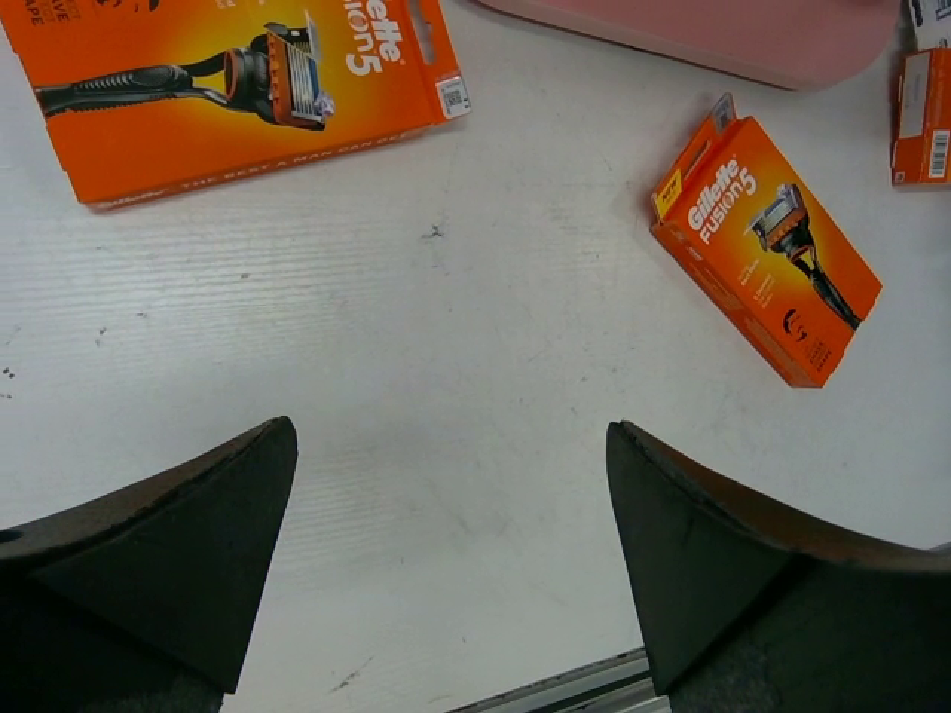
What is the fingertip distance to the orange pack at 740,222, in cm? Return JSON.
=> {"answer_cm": 32.2}
